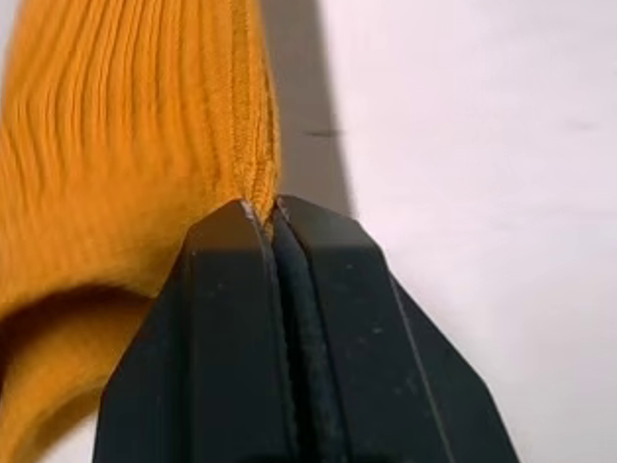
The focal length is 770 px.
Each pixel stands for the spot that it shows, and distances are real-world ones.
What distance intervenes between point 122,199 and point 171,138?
1.2cm

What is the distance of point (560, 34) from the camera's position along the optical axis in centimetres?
14.7

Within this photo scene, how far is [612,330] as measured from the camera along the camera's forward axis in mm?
129

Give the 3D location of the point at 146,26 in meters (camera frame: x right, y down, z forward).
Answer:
(-0.027, -0.034, 0.122)

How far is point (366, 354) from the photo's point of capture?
67 millimetres

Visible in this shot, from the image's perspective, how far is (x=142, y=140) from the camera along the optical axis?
11.3 centimetres

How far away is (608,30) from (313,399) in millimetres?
109

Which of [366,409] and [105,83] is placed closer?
[366,409]

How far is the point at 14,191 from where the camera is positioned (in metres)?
0.113

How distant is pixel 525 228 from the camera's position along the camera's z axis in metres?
0.136

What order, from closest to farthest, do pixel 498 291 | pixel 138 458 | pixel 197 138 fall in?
1. pixel 138 458
2. pixel 197 138
3. pixel 498 291

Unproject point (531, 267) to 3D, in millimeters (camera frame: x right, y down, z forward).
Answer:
(36, 6, 133)

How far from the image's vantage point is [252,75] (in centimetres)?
11.8

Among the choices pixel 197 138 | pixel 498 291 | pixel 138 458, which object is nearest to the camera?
pixel 138 458

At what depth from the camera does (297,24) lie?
15.5 centimetres

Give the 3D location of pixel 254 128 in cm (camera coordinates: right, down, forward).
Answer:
(-0.8, -1.5, 11.4)

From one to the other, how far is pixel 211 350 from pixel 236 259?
1.1 centimetres

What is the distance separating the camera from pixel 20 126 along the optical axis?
4.74 inches

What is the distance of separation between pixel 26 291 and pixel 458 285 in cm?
7.0

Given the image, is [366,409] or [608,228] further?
[608,228]

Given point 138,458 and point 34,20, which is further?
point 34,20
